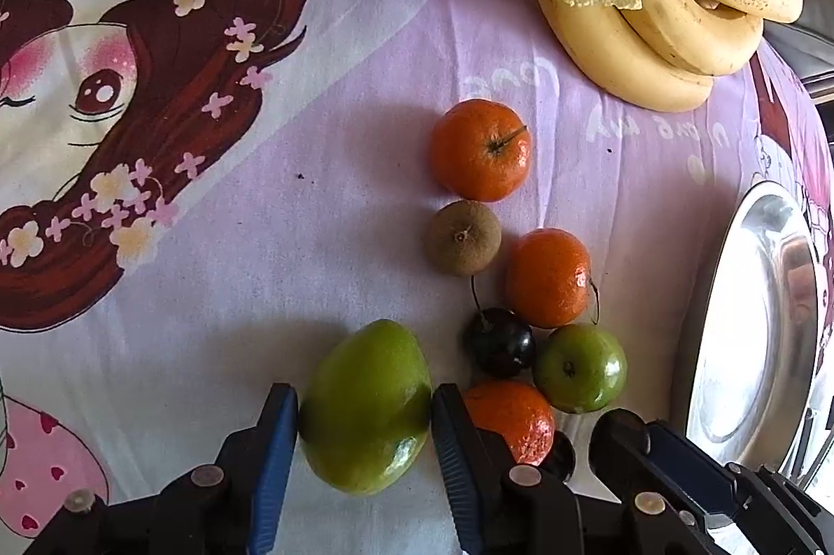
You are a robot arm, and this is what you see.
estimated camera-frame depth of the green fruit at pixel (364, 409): 11.6 cm.
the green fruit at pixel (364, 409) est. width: 3.8 cm.
